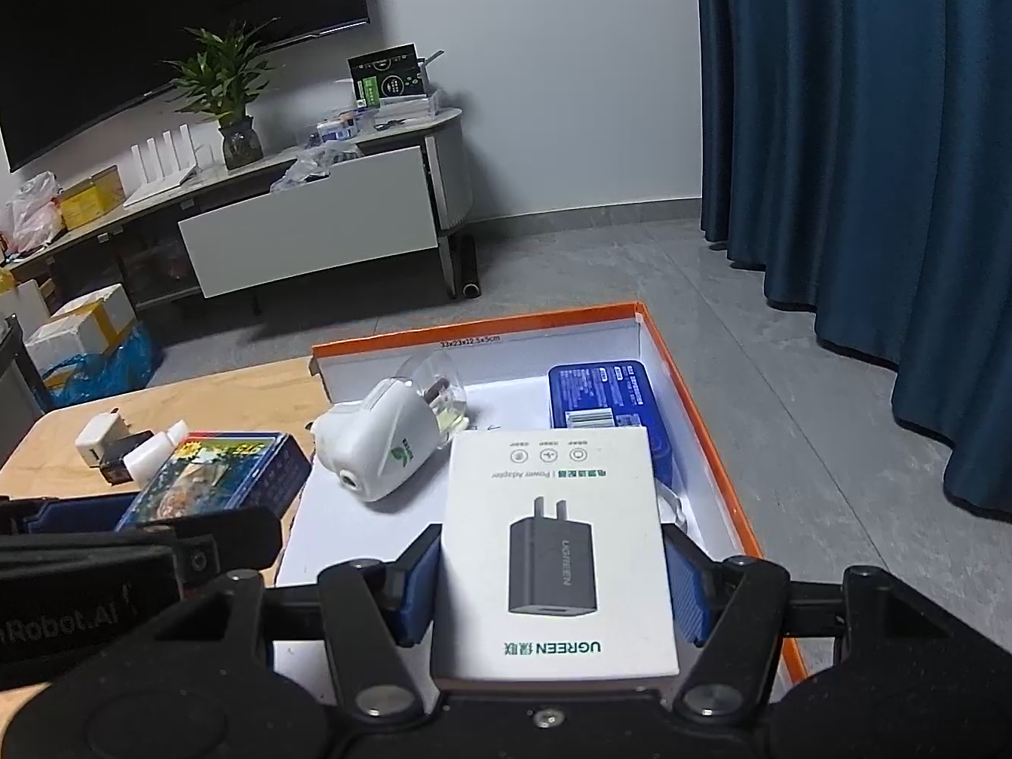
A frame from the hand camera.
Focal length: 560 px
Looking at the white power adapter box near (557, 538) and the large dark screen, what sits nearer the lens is the white power adapter box.
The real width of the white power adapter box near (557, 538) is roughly 49 mm.
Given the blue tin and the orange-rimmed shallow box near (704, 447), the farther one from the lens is the blue tin.
